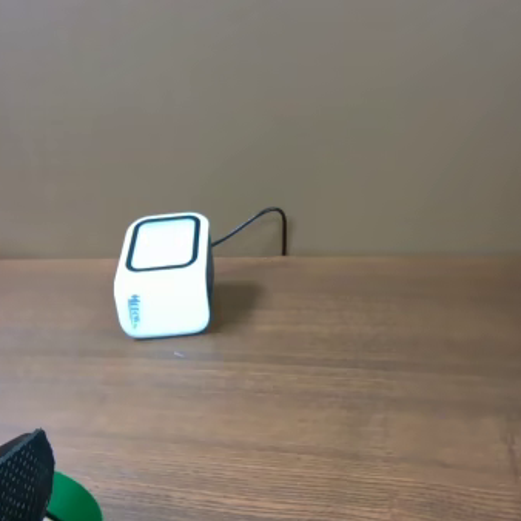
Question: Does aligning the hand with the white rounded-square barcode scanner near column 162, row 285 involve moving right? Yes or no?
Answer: No

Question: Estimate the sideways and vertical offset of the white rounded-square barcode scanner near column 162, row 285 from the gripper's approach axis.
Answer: Left: 12.6 cm; down: 13.5 cm

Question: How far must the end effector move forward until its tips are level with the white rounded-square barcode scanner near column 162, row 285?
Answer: 35.6 cm

